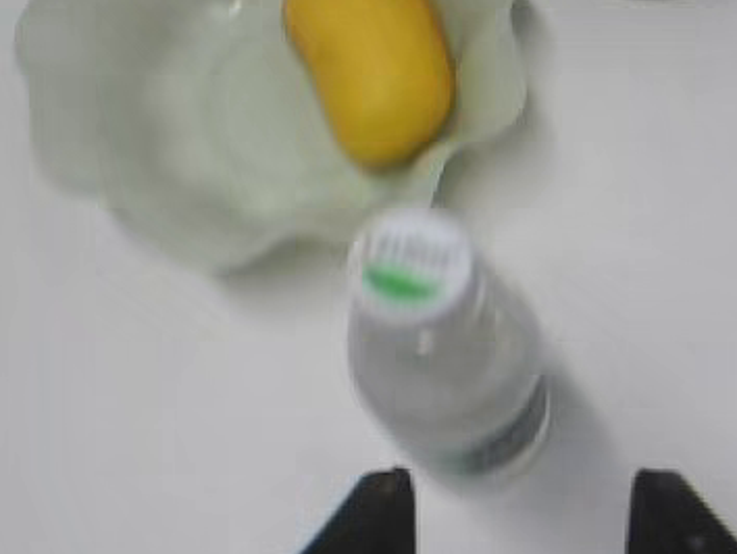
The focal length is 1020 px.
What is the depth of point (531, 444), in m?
0.37
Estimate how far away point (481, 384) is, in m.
0.28
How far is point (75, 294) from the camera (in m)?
0.43
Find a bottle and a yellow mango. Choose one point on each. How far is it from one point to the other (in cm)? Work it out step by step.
Bottle: pixel (442, 338), depth ≈ 25.6 cm
Yellow mango: pixel (359, 15), depth ≈ 41.5 cm
Difference across the image ≈ 12.7 cm
Depth difference = 41.5 - 25.6 = 15.9 cm
Total distance = √(difference across the image² + depth difference²) = √(12.7² + 15.9²) = 20.3 cm
